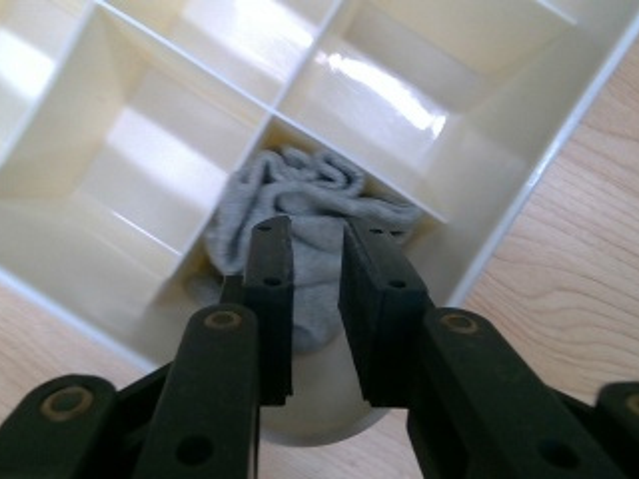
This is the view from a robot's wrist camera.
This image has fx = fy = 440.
Depth to the point at x=72, y=106, please. Use centimeters.
13.0
Depth to the point at x=22, y=214, please. Use centimeters.
12.1
Depth to the point at x=376, y=24, please. Use centimeters.
16.4
